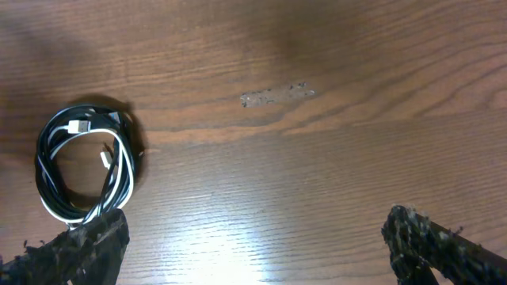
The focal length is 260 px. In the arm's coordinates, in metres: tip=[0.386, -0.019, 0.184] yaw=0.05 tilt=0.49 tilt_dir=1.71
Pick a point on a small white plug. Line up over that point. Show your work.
Small white plug: pixel (78, 126)
Where the gripper would land: (259, 183)
Error right in the picture ≈ -0.196 m
Error up in the picture ≈ 0.061 m
Picture right, in the arm's axes = (cos(yaw), sin(yaw)) = (cos(0.05), sin(0.05)) = (0.999, 0.050)
Picture up, in the arm's axes = (-sin(yaw), cos(yaw)) = (-0.050, 0.999)
Move = error right × picture right + error up × picture up = -0.196 × (0.999, 0.050) + 0.061 × (-0.050, 0.999) = (-0.199, 0.051) m
Goal = tip + move = (0.386, -0.019) + (-0.199, 0.051) = (0.187, 0.032) m
Length of the move = √((-0.199)² + 0.051²) = 0.205 m
Already lined up (within 0.02 m)? 0.205 ≥ 0.02, so no
